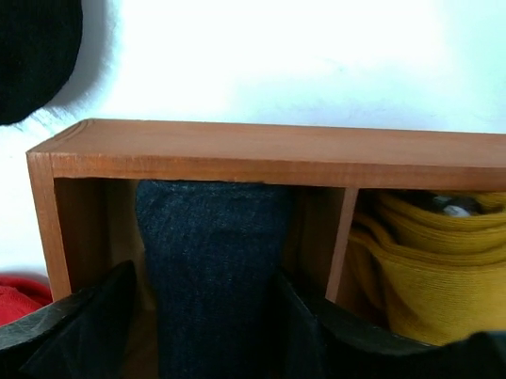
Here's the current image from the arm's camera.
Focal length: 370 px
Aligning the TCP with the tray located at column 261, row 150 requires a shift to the right.
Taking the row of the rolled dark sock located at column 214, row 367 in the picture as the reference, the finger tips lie above it.
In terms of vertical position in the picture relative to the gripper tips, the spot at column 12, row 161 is further up.
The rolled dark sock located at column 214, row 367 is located 42 millimetres from the end effector's fingertips.
